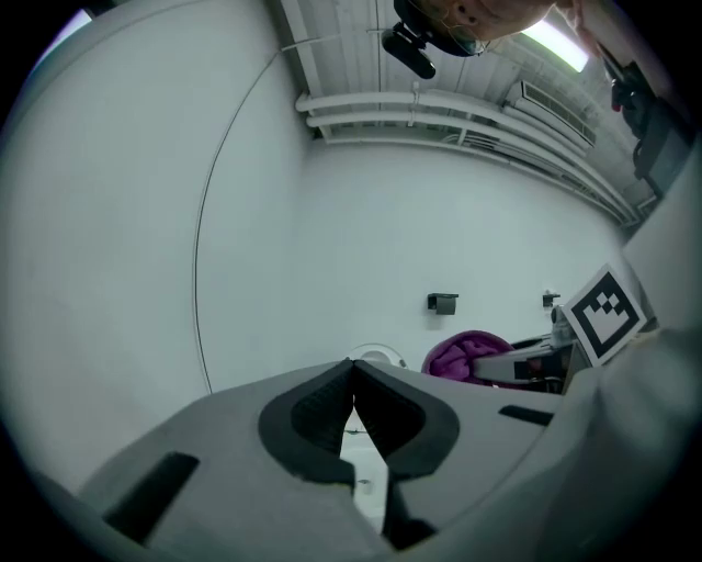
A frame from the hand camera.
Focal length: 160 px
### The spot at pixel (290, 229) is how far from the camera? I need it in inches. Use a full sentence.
The spot at pixel (290, 229) has a depth from the camera of 46.3 inches.

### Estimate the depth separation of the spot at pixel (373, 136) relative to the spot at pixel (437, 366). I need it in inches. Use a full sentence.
The depth gap between the spot at pixel (437, 366) and the farther spot at pixel (373, 136) is 42.9 inches.

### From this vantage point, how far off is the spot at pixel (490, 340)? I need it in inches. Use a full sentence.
The depth at the spot at pixel (490, 340) is 6.3 inches.

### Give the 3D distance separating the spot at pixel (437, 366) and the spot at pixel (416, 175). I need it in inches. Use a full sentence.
The distance separating the spot at pixel (437, 366) and the spot at pixel (416, 175) is roughly 57.8 inches.

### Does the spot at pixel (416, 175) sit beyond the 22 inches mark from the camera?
yes

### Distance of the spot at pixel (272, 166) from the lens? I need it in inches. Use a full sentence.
The spot at pixel (272, 166) appears at a camera distance of 33.0 inches.

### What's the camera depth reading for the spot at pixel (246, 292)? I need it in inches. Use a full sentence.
By my estimate, the spot at pixel (246, 292) is 29.9 inches from the camera.

